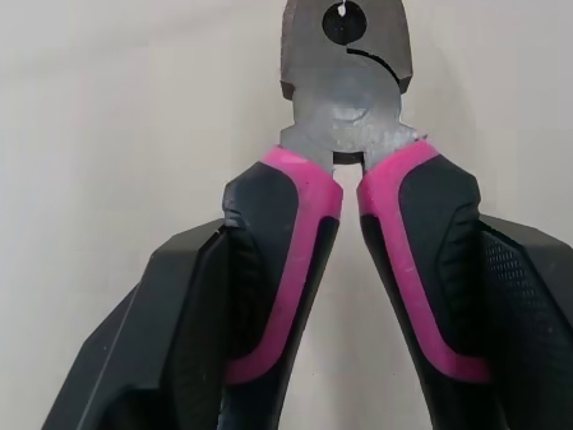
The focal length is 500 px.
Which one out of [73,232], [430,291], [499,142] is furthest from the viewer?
[73,232]

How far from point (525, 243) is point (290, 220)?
0.037 metres

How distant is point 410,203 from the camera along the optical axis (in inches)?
3.20

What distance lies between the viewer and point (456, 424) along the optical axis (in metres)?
0.078

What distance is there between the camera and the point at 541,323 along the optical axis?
0.213 feet

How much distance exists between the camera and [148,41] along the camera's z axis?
211 millimetres

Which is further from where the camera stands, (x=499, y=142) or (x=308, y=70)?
(x=499, y=142)

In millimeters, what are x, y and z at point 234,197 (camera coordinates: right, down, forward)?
(-10, -3, 92)

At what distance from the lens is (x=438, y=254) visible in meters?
0.077

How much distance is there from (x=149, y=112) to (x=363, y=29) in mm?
115

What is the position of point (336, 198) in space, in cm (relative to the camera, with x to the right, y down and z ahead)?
(0.8, -0.3, 8.5)

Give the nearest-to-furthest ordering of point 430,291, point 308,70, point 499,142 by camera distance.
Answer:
point 430,291 < point 308,70 < point 499,142

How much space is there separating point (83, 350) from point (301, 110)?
55 mm

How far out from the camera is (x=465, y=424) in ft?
0.258

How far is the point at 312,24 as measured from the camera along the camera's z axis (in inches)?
4.16

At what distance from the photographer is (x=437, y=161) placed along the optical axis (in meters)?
0.087

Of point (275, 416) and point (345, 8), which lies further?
point (345, 8)

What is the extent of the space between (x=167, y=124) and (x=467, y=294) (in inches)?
5.73

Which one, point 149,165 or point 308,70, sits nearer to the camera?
point 308,70

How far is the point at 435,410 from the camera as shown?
7.7 cm

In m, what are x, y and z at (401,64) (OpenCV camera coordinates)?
(0.024, -0.032, 0.103)

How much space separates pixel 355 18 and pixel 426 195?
4.8 cm
